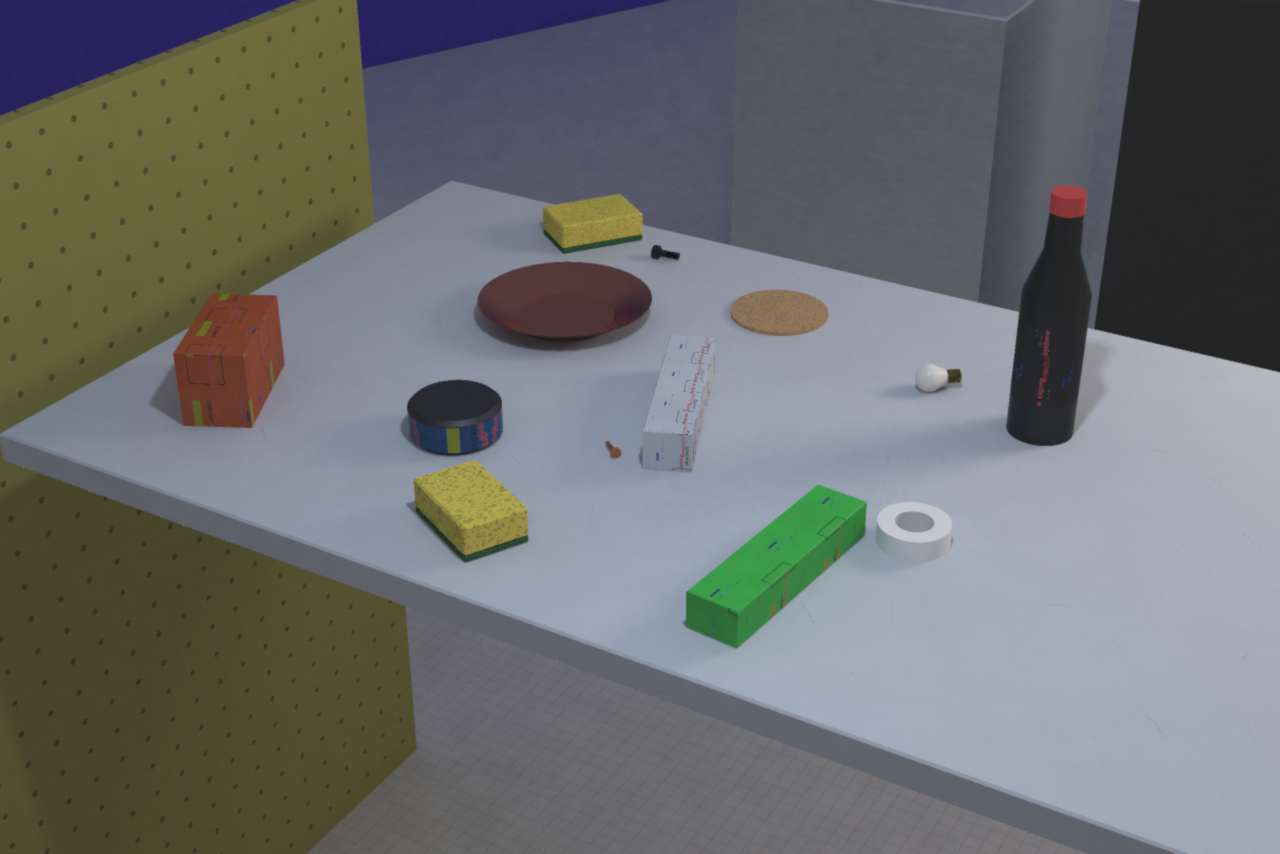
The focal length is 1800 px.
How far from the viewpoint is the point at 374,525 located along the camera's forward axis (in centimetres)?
149.5

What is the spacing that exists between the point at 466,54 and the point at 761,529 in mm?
4278

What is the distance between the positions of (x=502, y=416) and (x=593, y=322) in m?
0.232

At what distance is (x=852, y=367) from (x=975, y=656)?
1.516ft

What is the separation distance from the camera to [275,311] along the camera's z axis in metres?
1.702

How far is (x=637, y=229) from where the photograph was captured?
6.533 ft

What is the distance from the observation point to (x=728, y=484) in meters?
1.551

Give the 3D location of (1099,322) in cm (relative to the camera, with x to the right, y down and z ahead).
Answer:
(88.3, -20.1, 345.4)

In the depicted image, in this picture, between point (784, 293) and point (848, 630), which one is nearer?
point (848, 630)

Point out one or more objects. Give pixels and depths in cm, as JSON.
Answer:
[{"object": "bolt", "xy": [663, 253], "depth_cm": 194.7}, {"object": "sponge", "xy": [471, 510], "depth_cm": 145.2}]

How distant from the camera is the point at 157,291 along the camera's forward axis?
195.3 cm

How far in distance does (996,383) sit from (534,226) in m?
0.592

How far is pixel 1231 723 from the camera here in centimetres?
127.0

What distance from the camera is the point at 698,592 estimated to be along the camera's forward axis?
4.433ft

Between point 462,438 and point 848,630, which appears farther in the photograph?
point 462,438

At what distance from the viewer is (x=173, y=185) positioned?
6.344 ft

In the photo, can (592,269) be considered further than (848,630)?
Yes

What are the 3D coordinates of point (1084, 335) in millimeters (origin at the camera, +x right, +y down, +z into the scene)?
(387, -80, 1565)
